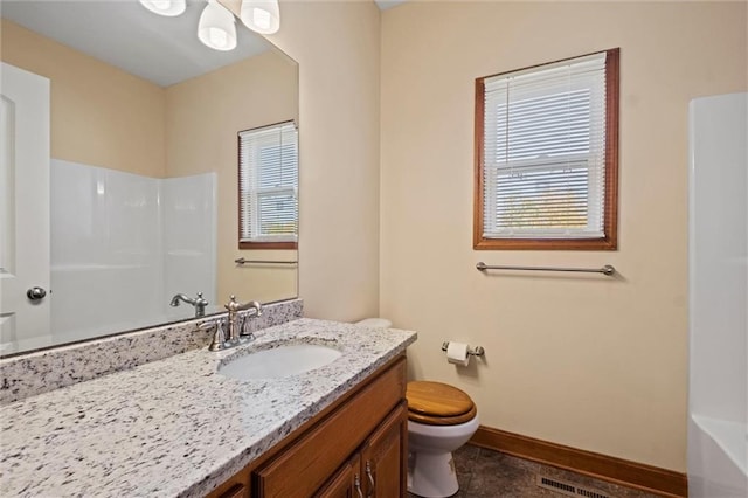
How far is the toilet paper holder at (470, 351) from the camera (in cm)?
192.0
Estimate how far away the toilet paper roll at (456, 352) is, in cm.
191.1
